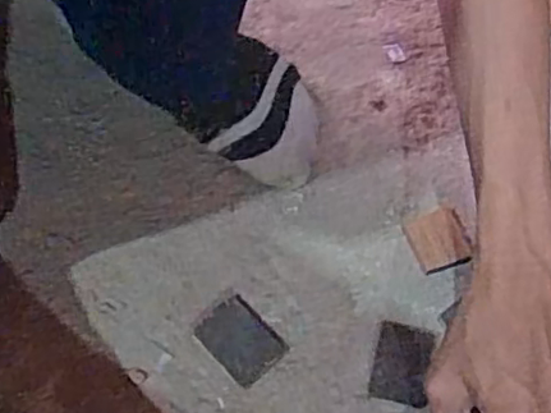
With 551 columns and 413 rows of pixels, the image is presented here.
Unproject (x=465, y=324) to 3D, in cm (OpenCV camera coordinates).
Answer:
(10.5, 6.4, 40.8)

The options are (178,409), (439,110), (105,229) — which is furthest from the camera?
(439,110)

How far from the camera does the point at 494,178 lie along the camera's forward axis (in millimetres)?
407

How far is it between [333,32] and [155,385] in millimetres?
310

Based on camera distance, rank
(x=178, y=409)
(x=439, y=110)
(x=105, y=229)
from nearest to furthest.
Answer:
(x=178, y=409), (x=105, y=229), (x=439, y=110)

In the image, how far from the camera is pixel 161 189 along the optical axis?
1.738ft

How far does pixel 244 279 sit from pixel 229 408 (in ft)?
0.275

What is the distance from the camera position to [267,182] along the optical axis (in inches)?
20.71

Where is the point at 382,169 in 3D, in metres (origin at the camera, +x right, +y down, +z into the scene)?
(0.079, -0.027, 0.546)

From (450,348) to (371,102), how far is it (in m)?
0.224

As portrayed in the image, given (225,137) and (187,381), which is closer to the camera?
(187,381)

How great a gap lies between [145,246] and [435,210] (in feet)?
0.664

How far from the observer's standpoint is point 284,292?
0.497m

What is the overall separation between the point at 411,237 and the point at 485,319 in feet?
0.405

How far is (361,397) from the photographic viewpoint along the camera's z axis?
1.518 ft

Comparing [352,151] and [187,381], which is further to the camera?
[352,151]

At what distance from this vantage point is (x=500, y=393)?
383mm

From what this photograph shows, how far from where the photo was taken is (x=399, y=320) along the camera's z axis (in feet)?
1.607

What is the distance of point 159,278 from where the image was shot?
1.622ft

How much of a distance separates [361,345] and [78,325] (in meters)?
0.178

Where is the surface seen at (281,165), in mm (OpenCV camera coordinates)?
(5, -29, 523)

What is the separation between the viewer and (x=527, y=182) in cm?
40.6

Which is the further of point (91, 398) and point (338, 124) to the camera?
point (338, 124)
